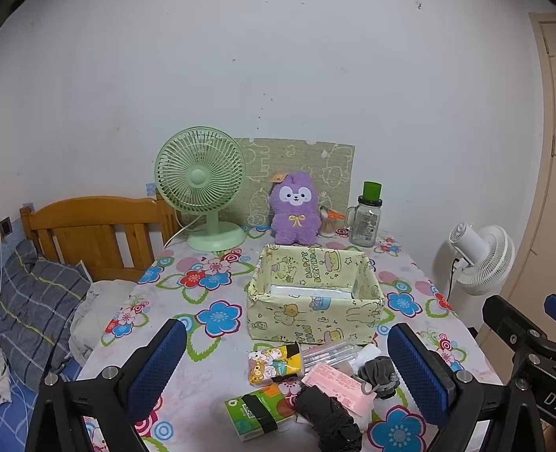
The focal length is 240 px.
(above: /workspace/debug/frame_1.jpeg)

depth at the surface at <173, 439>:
7.3 inches
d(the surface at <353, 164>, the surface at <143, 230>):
29.2 inches
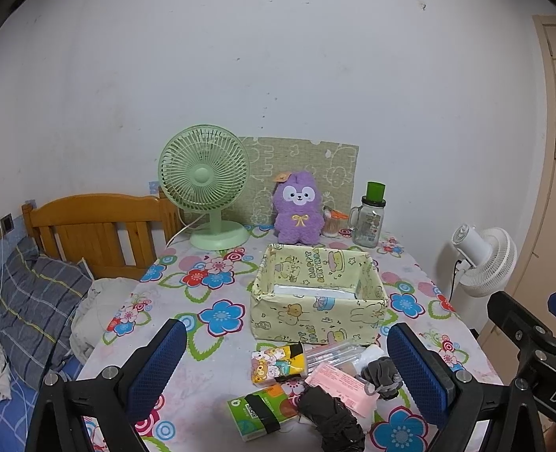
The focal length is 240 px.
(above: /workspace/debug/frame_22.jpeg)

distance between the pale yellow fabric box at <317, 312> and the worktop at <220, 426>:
8.0 inches
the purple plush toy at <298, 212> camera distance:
26.1 inches
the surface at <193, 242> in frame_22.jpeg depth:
25.8 inches
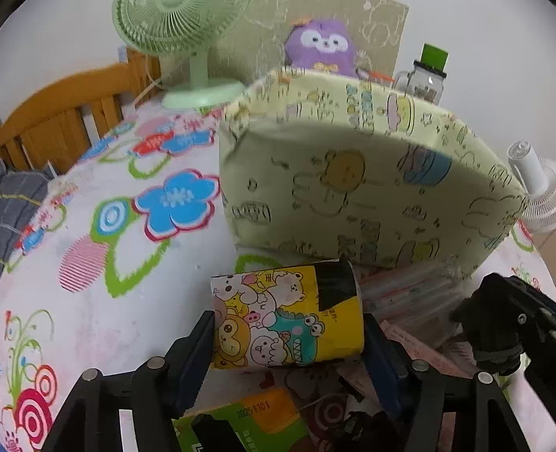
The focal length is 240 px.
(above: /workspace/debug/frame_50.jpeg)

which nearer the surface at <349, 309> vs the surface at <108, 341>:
the surface at <349, 309>
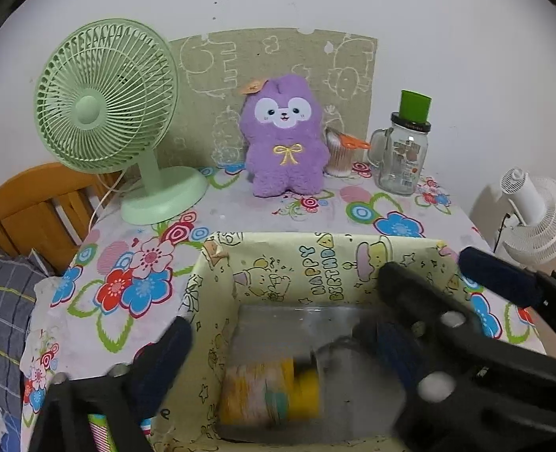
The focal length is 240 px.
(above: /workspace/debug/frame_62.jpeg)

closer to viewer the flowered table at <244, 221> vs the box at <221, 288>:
the box
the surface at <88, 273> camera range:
10.8 inches
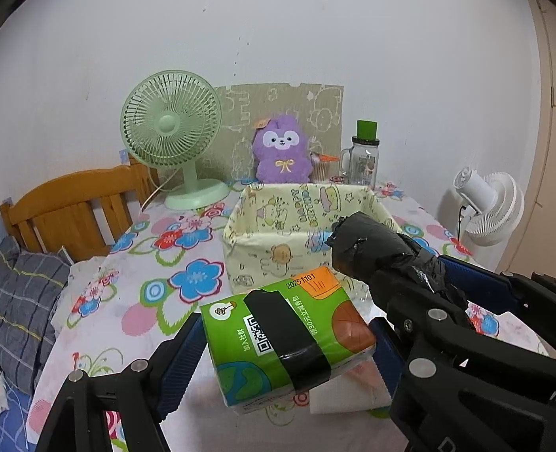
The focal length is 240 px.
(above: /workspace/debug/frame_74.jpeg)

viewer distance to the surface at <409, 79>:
22.9 inches
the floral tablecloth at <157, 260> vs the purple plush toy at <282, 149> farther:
the purple plush toy
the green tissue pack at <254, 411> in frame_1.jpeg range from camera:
8.7 inches
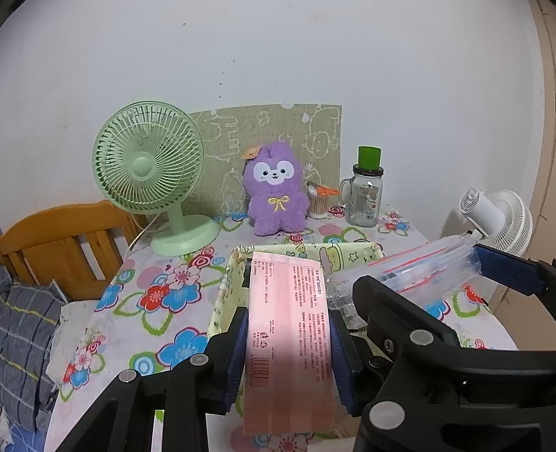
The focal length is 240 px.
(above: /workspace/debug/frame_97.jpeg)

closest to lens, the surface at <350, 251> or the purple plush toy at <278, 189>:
the surface at <350, 251>
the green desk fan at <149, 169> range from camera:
14.3 inches
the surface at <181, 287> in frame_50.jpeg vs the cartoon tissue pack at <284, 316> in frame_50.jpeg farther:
the surface at <181, 287> in frame_50.jpeg
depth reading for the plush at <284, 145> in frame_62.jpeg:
14.1 inches
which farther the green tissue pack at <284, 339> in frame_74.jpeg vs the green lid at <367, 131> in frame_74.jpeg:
the green lid
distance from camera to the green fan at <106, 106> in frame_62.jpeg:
7.8 inches
